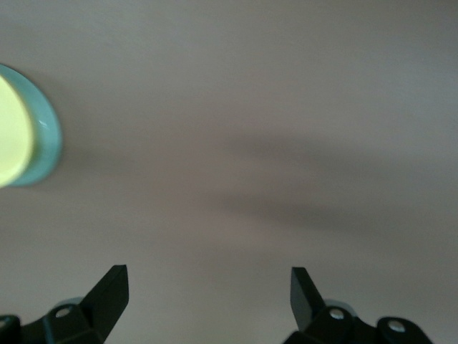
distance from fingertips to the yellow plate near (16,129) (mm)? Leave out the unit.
340
